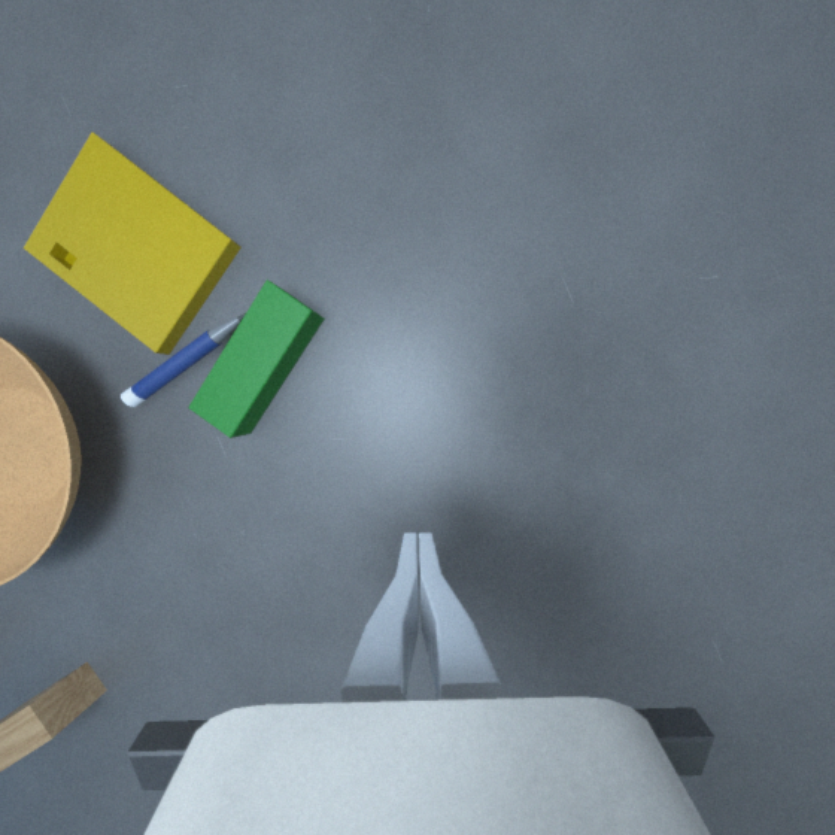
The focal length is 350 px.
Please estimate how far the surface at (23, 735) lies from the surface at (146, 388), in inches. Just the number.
8.7

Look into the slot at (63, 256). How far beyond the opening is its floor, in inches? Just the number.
0.3

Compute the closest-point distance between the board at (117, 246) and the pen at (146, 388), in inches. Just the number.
0.2

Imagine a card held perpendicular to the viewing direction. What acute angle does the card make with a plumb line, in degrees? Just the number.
84

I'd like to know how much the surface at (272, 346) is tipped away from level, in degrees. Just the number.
0

